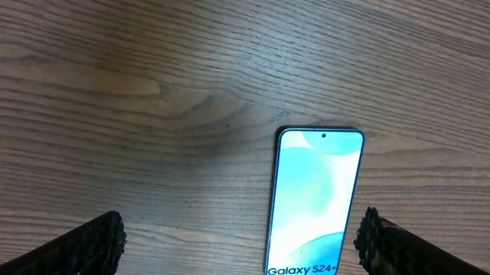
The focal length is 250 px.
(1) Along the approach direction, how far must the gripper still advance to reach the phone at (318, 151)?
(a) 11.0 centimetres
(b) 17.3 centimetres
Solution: a
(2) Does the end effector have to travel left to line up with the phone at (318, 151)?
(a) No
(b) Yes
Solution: a
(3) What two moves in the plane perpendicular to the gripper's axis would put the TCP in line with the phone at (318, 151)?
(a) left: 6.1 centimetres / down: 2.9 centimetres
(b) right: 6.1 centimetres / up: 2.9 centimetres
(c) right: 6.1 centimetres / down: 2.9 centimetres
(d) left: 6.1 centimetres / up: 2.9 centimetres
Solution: c
